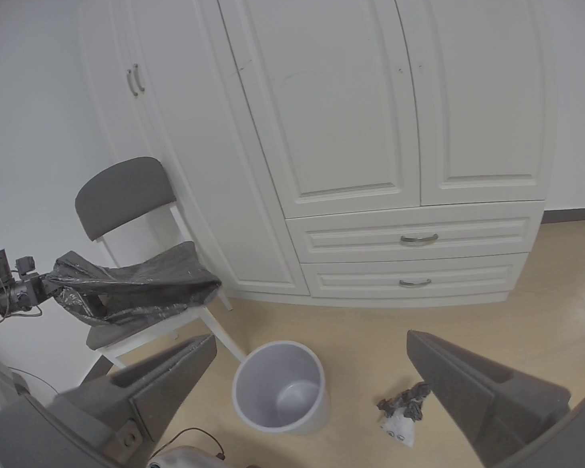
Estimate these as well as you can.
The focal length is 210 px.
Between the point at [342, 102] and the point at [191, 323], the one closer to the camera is the point at [342, 102].
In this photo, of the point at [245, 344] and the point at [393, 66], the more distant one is the point at [245, 344].
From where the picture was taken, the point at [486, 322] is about 53.2 cm away.
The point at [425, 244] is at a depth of 54.1 cm.
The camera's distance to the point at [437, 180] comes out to 44.2 cm.
